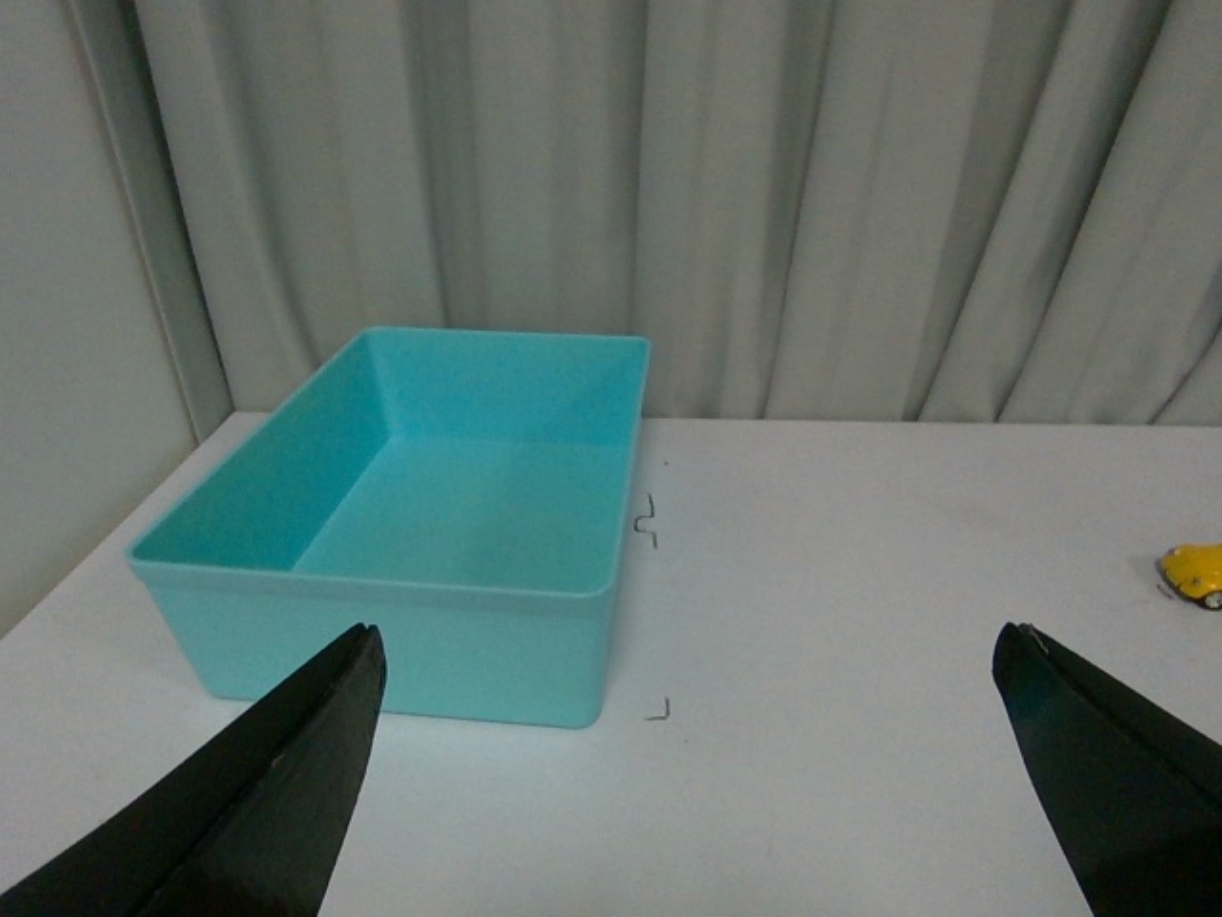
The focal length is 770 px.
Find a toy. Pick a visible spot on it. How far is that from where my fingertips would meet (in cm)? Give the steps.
Where the fingertips would meet: at (677, 630), depth ≈ 10.2 cm
Toy: at (1192, 570), depth ≈ 50.1 cm
Ahead = object depth − fingertip depth = 50.1 − 10.2 = 39.9 cm
Right of the fingertips ≈ 37.7 cm
Down from the fingertips ≈ 4.5 cm
Straight-line distance = √(ahead² + right² + down²) = √(39.9² + 37.7² + 4.5²) = 55.1 cm
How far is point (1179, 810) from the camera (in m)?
0.072
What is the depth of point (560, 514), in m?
0.570
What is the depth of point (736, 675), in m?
0.436
